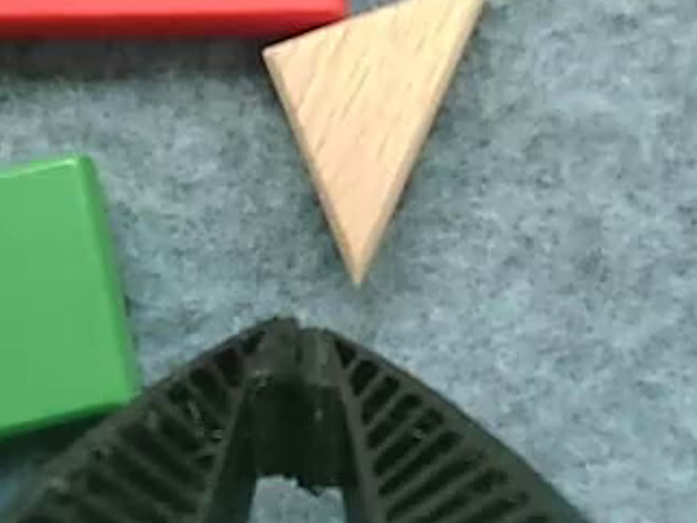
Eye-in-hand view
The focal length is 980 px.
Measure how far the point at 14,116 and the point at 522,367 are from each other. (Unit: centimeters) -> 8.1
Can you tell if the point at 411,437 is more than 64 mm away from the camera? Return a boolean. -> True
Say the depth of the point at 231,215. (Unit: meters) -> 0.140
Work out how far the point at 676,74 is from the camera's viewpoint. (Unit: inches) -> 5.5
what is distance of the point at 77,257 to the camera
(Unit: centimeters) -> 13.0
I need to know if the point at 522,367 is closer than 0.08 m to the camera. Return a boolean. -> False
